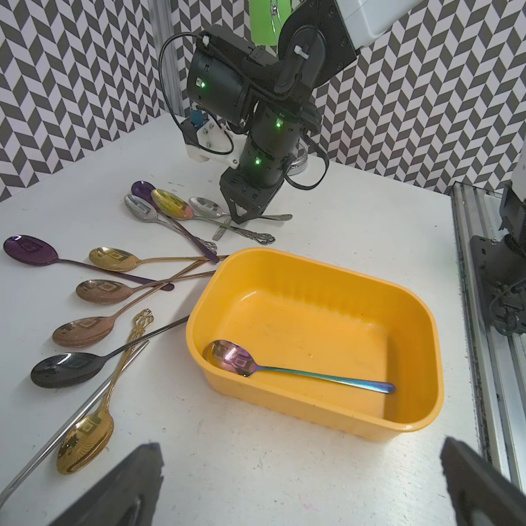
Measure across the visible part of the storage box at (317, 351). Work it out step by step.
True size ≈ 16.3 cm
Endpoints: (298, 417), (343, 268)
Apparent size = √((343 − 298)² + (417 − 268)²) = 156 px
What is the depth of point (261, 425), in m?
0.285
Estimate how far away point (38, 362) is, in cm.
30.1
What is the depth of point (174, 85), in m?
0.715
